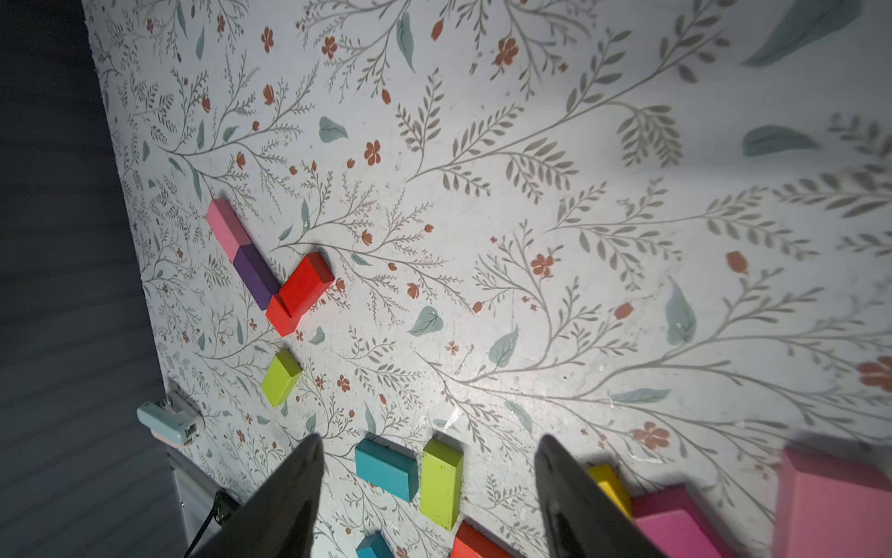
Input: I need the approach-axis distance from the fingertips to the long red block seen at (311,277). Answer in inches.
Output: 7.1 inches
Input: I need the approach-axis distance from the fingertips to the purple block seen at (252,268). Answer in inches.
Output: 8.8 inches
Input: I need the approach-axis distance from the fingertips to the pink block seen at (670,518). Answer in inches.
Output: 1.3 inches
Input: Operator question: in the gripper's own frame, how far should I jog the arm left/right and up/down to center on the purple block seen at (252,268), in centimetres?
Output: Left by 18.5 centimetres / down by 5.0 centimetres
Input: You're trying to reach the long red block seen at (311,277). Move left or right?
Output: Left
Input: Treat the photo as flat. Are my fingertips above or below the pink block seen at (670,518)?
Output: Above
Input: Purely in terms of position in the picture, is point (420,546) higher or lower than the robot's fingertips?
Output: Lower
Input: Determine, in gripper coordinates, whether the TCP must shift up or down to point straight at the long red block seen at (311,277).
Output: Down
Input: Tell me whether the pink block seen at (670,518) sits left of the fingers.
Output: No
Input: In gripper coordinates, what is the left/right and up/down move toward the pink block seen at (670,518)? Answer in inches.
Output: Right by 4.9 inches / down by 3.7 inches
